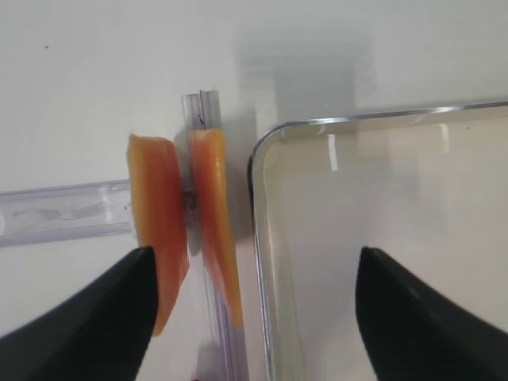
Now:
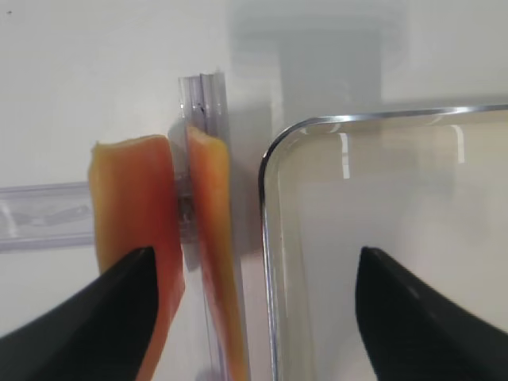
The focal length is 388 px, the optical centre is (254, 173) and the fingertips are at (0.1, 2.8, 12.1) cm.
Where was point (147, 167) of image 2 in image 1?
[162, 163]
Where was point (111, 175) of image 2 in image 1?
[142, 161]
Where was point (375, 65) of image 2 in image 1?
[347, 79]
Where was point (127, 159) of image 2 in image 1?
[151, 152]
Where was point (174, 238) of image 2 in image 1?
[180, 225]
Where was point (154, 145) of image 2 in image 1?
[166, 146]
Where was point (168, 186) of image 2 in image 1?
[175, 181]
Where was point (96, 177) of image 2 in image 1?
[132, 162]
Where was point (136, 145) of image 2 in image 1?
[156, 141]
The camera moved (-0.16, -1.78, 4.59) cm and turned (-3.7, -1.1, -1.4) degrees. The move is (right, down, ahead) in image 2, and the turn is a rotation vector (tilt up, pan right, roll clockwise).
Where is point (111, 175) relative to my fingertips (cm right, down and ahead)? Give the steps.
Match in image 1: (142, 161)
Lens distortion: small
Without the rotation = (142, 161) rotated by (3.7, 1.1, 1.4) degrees = (150, 133)
Disparity in y = 133 - 175 = -42 px
Pixels from centre = 133 - 173 = -40 px
Depth = (focal length * move down - pixels from centre * move ahead) / disparity = (388 * (-1.78) - (-40) * 4.59) / (-42) = (-690.64 - (-183.6)) / (-42) = -507.04 / (-42) = 12.1 cm
Right of the camera = (x - centre x) * depth / focal length = (111 - 254) * 12.1 / 388 = -4.5 cm
Down from the camera = (y - centre y) * depth / focal length = (175 - 173) * 12.1 / 388 = 0.1 cm
Offset = (right, down, depth) - fingertips = (-4.5, 0.1, 12.1) - (0.1, 2.8, 12.1) = (-4.6, -2.7, 0.0) cm
Between the fingers? no
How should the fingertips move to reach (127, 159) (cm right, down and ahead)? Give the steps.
Match in image 1: (151, 152)
Lens distortion: small
Without the rotation = (151, 152) rotated by (3.7, 1.1, 1.4) degrees = (159, 124)
Disparity in y = 124 - 159 = -35 px
Pixels from centre = 124 - 173 = -49 px
Depth = (focal length * move down - pixels from centre * move ahead) / disparity = (388 * (-1.78) - (-49) * 4.59) / (-35) = (-690.64 - (-224.91)) / (-35) = -465.73 / (-35) = 13.3 cm
Right of the camera = (x - centre x) * depth / focal length = (127 - 254) * 13.3 / 388 = -4.4 cm
Down from the camera = (y - centre y) * depth / focal length = (159 - 173) * 13.3 / 388 = -0.5 cm
Offset = (right, down, depth) - fingertips = (-4.4, -0.5, 13.3) - (0.1, 2.8, 12.1) = (-4.5, -3.3, 1.2) cm
Between the fingers? no
